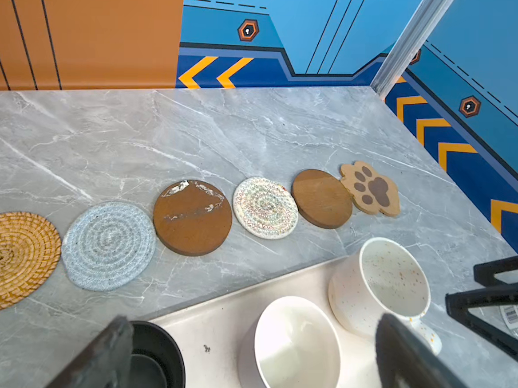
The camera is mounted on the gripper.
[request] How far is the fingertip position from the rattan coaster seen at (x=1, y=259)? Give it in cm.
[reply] 36.4
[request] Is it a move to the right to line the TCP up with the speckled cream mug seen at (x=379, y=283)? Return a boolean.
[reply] True
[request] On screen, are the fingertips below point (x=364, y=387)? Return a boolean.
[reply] False
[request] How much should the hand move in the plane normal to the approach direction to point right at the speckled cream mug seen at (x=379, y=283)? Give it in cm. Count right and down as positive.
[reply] 17.7, 23.9
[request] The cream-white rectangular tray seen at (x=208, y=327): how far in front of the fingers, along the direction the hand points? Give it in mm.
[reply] 167
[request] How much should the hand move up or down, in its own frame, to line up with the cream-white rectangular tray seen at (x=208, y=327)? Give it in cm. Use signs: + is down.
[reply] 22.4
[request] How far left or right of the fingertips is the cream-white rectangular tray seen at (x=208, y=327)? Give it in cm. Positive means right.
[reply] -5.1
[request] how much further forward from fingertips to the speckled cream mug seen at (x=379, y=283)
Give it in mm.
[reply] 237
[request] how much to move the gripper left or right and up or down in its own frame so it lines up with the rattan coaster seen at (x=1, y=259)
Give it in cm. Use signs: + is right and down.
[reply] -27.4, 14.7
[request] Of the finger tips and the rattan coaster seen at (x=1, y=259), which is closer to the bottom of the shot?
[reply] The finger tips
